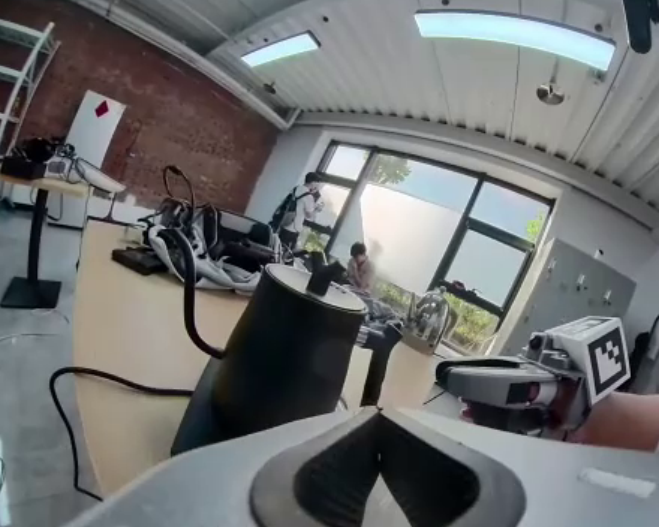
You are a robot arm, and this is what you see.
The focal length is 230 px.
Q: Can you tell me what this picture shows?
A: A wide-angle view of a workshop-like room shows a black kettle on a pale wooden table, gripper equipment in the foreground, and two people near a big window in the background.
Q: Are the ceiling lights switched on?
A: Yes, the ceiling lights are glowing.
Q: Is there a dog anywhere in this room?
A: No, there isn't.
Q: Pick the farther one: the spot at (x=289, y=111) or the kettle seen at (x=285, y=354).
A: The spot at (x=289, y=111)
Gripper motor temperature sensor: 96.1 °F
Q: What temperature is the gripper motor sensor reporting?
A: The gripper motor temperature sensor reads 96.1 °F.
